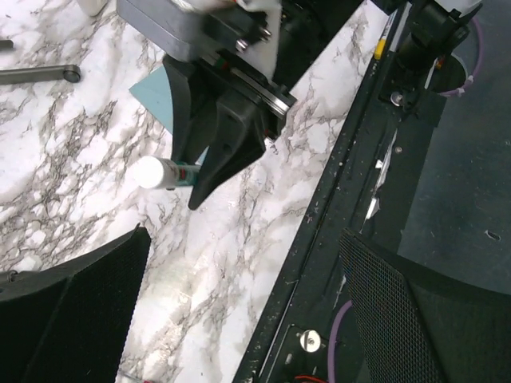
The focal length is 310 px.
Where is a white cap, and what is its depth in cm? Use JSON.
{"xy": [149, 171], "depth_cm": 18.6}
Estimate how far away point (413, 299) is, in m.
0.080
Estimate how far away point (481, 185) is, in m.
0.513
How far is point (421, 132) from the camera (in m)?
0.538
